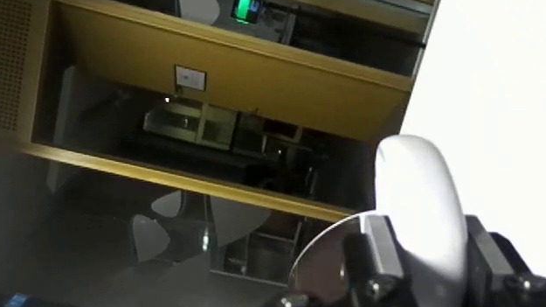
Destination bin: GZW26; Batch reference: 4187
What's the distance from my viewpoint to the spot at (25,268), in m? 4.66 m, roughly.
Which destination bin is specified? The specified destination bin is GZW26.
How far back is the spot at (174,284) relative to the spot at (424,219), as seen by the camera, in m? Depth difference is 4.74 m.
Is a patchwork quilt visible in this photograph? No, there is none.
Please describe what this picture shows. The picture shows a tilted view of a dim indoor space with yellowish-brown framed panels and dark, glossy areas, while black gripper parts and a smooth white object appear at the lower right.
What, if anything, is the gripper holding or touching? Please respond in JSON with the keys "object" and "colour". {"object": "smooth, rounded item", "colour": "white"}
